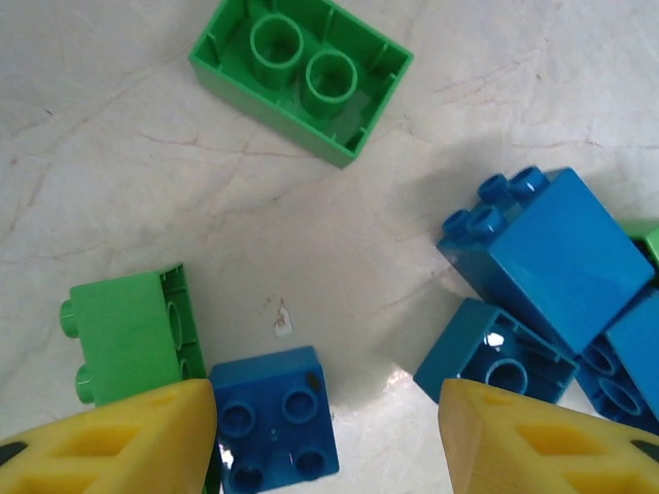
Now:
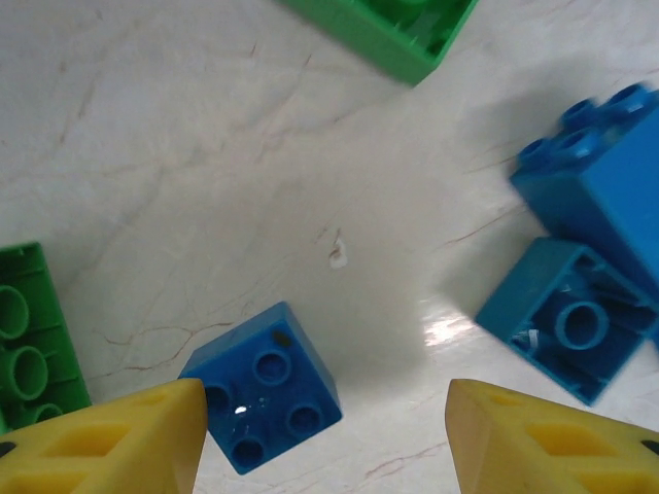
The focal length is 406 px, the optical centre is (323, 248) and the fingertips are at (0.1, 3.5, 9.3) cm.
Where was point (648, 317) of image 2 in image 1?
[567, 370]
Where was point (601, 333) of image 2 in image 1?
[523, 388]
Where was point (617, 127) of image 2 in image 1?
[519, 203]
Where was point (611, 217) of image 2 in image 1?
[518, 285]
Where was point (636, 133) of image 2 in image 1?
[533, 210]
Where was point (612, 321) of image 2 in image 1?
[534, 375]
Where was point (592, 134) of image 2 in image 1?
[496, 212]
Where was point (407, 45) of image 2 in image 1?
[329, 140]
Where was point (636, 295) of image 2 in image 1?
[553, 351]
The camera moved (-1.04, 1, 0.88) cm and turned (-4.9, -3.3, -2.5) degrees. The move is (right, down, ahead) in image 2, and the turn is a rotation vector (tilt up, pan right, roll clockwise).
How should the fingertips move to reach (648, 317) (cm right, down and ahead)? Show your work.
In image 1: (567, 370)
Lens distortion: small
Without the rotation = (567, 370) rotated by (4.9, 3.3, 2.5) degrees = (589, 348)
Parallax in x = 589 - 648 = -59 px
Pixels from centre = 589 - 323 = 266 px
Depth = (focal length * move right - pixels from centre * move ahead) / parallax = (406 * (-1.04) - 266 * 0.88) / (-59) = (-422.24 - 234.08) / (-59) = -656.32 / (-59) = 11.1 cm
Right of the camera = (x - centre x) * depth / focal length = (648 - 323) * 11.1 / 406 = 8.9 cm
Down from the camera = (y - centre y) * depth / focal length = (317 - 248) * 11.1 / 406 = 1.9 cm
From the fingertips = (right, down, depth) - fingertips = (8.9, 1.9, 11.1) - (0.1, 3.5, 9.3) = (8.8, -1.6, 1.8) cm
Between the fingers? no
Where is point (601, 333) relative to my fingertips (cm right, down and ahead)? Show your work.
In image 1: (523, 388)
Lens distortion: small
Without the rotation = (523, 388) rotated by (4.9, 3.3, 2.5) degrees = (541, 363)
Parallax in x = 541 - 601 = -60 px
Pixels from centre = 541 - 323 = 218 px
Depth = (focal length * move right - pixels from centre * move ahead) / parallax = (406 * (-1.04) - 218 * 0.88) / (-60) = (-422.24 - 191.84) / (-60) = -614.08 / (-60) = 10.2 cm
Right of the camera = (x - centre x) * depth / focal length = (601 - 323) * 10.2 / 406 = 7.0 cm
Down from the camera = (y - centre y) * depth / focal length = (333 - 248) * 10.2 / 406 = 2.1 cm
From the fingertips = (right, down, depth) - fingertips = (7.0, 2.1, 10.2) - (0.1, 3.5, 9.3) = (6.9, -1.4, 0.9) cm
Between the fingers? no
